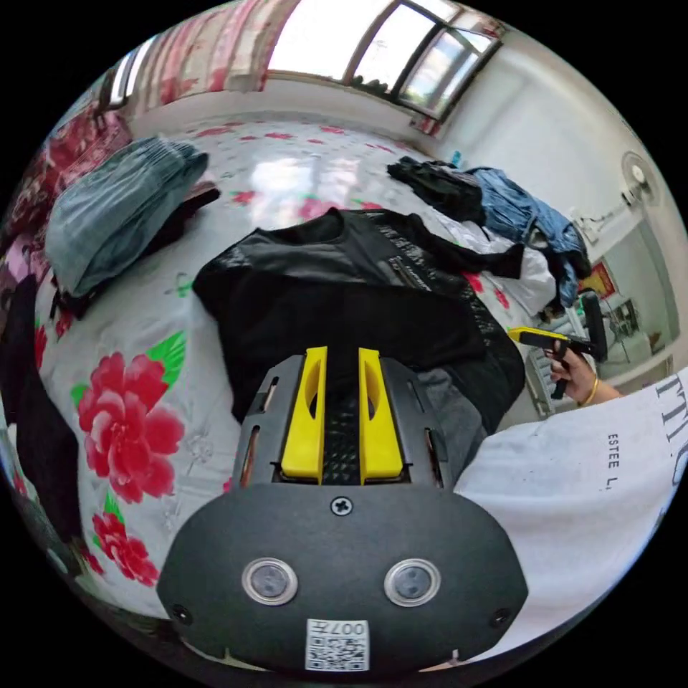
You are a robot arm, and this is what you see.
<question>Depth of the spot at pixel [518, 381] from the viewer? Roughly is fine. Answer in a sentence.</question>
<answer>The distance between the lens and the spot at pixel [518, 381] is 396 mm.</answer>
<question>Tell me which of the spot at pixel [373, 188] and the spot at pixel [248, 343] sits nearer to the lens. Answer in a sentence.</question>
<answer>Between the spot at pixel [373, 188] and the spot at pixel [248, 343], the one closer to the camera is the spot at pixel [248, 343].</answer>
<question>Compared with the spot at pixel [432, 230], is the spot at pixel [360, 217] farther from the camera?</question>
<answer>Nope</answer>
